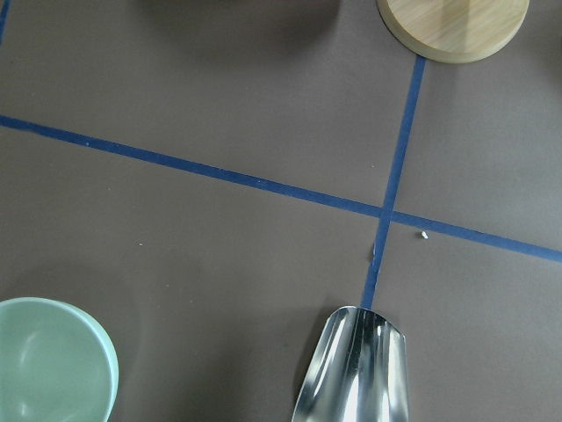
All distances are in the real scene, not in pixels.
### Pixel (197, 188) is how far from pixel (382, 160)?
about 0.177 m

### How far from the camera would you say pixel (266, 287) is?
about 0.373 m

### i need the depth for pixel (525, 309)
about 0.376 m

